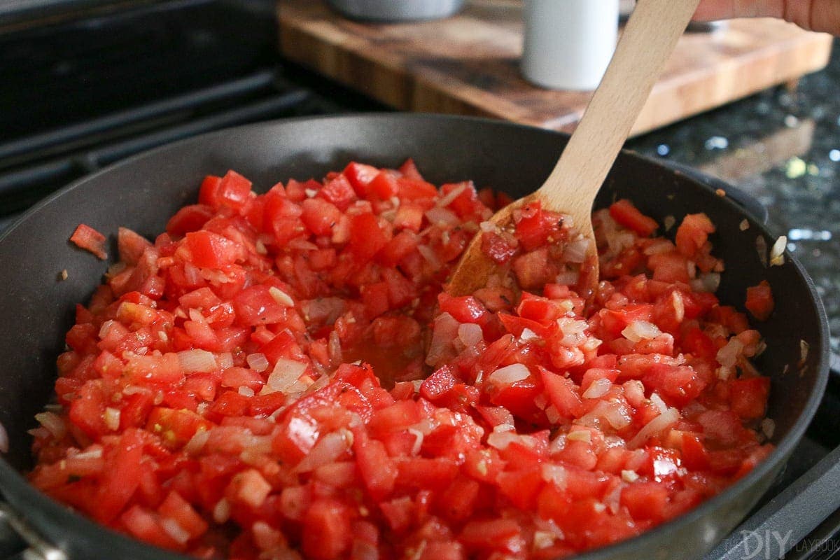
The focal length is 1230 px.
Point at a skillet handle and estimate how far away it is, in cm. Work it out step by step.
Location: (725, 186)
Endpoints: (659, 159), (768, 215)
Span in pixels = sqrt((768 - 659)^2 + (215 - 159)^2) = 123 px
Physical span ≈ 4.9 cm
Depth = focal length * physical span / span in pixels = 1230 * 4.9 / 123 = 49.0 cm
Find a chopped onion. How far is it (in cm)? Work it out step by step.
Location: (324, 451)
Endpoints: (297, 471), (347, 430)
Span in pixels = sqrt((347 - 297)^2 + (471 - 430)^2) = 65 px
Physical span ≈ 2.0 cm
Depth = focal length * physical span / span in pixels = 1230 * 2.0 / 65 = 37.8 cm
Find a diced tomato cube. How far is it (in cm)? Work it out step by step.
Location: (365, 236)
Endpoints: (365, 213), (366, 261)
Span in pixels = sqrt((366 - 365)^2 + (261 - 213)^2) = 48 px
Physical span ≈ 1.9 cm
Depth = focal length * physical span / span in pixels = 1230 * 1.9 / 48 = 48.7 cm
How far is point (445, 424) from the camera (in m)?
0.400
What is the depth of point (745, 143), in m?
0.634
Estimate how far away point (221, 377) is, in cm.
43.3
